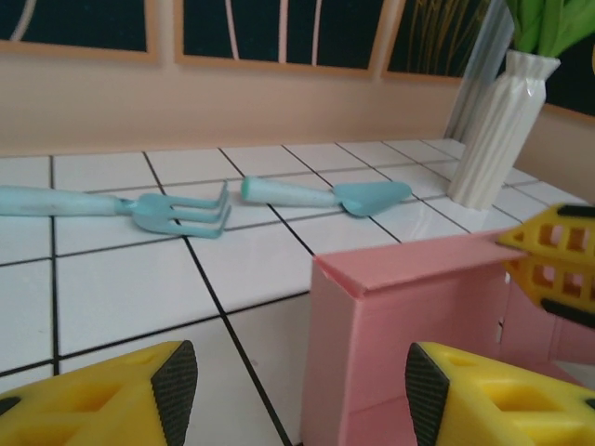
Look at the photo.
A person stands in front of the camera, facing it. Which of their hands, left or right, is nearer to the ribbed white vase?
left
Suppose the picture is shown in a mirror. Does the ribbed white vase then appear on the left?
yes
